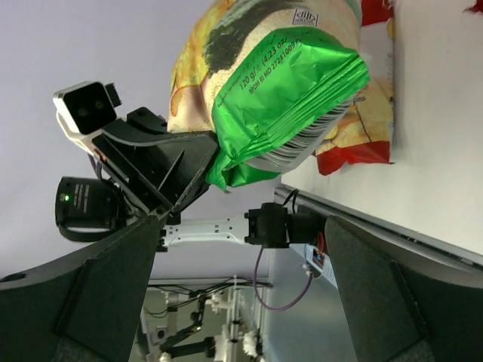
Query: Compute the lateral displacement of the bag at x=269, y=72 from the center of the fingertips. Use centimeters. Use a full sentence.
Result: Compared with the fingertips, the bag at x=269, y=72 sits off to the side by 1.3 centimeters to the right.
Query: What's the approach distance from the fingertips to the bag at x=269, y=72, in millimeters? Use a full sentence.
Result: Measured along the approach axis, the fingertips are short of the bag at x=269, y=72 by 40 millimeters.
